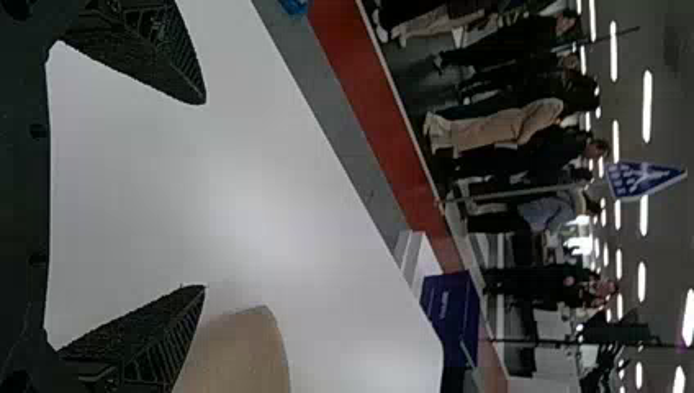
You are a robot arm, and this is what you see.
Operator: Out of the spot at pixel (416,215) and the spot at pixel (627,297), which one is the farther away?
Robot: That would be the spot at pixel (627,297).
Operator: Out of the spot at pixel (590,100) and the spot at pixel (603,231), which one is the farther away?
Robot: That would be the spot at pixel (603,231).
Operator: Out of the spot at pixel (351,143) and the spot at pixel (30,303), which one is the farther away?
Robot: That would be the spot at pixel (351,143).
Operator: what's the real distance the spot at pixel (603,231) to the spot at pixel (261,46)
A rough figure will do.
Robot: About 6.8 metres, straight-line.
Operator: What's the depth to the spot at pixel (261,46)? A rough figure will do.
Robot: The spot at pixel (261,46) sits about 0.4 metres away.
Operator: Based on this photo, what's the distance between the spot at pixel (416,215) and the spot at pixel (351,143)? A rough figure will do.
Robot: Close to 1.2 metres.
